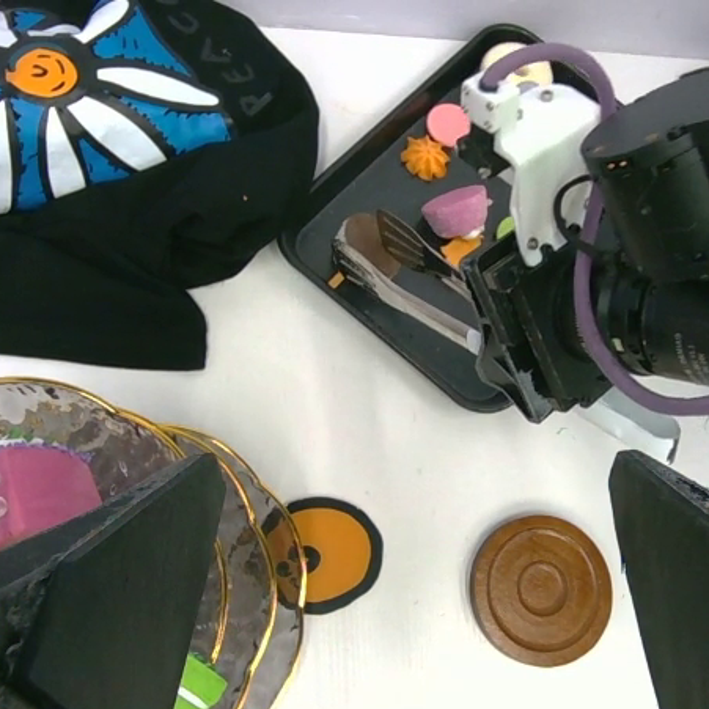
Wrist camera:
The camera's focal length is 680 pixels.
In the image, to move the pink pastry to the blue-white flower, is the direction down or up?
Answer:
up
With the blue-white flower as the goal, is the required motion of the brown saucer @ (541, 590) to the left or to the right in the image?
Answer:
left
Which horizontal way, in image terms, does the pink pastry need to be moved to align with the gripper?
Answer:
right
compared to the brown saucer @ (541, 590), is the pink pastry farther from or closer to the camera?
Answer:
closer
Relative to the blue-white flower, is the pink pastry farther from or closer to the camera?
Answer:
closer
